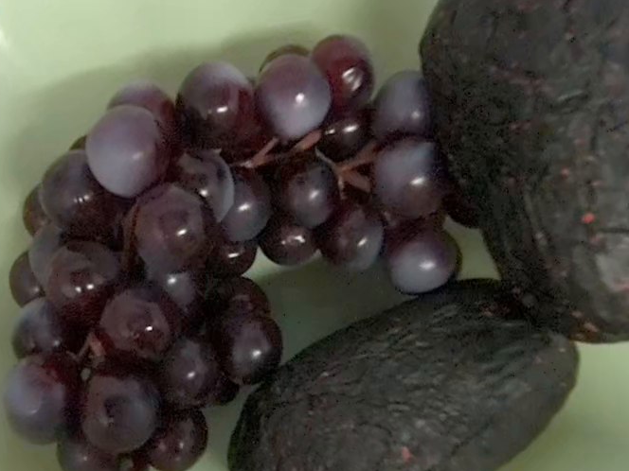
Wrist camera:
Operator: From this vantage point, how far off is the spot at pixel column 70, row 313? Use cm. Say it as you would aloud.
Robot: fourteen centimetres
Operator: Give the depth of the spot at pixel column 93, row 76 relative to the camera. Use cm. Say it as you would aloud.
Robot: eighteen centimetres
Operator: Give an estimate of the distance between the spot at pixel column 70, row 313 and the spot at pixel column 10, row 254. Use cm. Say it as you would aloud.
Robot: four centimetres
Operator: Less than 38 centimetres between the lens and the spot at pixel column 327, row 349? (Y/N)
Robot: Y
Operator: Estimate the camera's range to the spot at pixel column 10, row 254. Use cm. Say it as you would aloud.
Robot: seventeen centimetres
